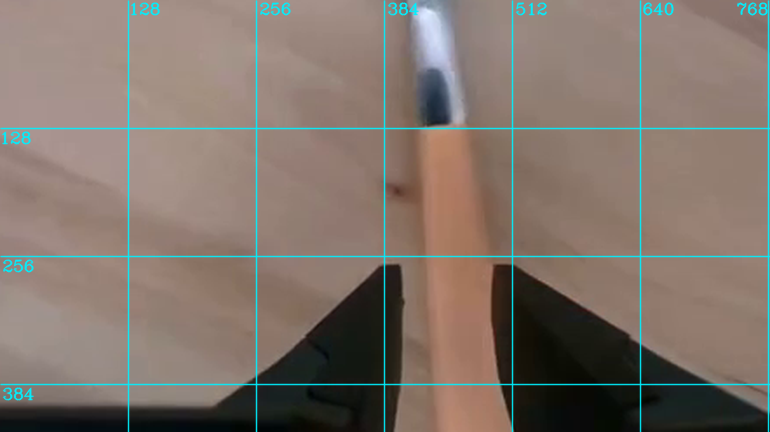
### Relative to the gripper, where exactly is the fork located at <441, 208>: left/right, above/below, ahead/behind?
Left 0.0 inches, then up 0.4 inches, then forward 0.6 inches

